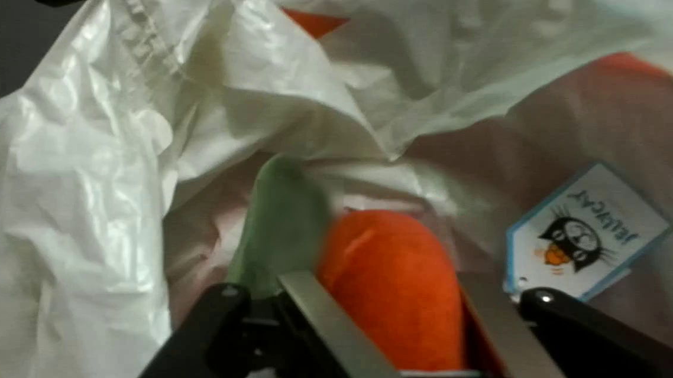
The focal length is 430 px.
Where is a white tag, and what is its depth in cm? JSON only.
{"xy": [584, 230], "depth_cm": 15.5}
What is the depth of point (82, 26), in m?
0.18
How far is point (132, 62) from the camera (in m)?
0.19
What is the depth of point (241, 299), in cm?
11.8
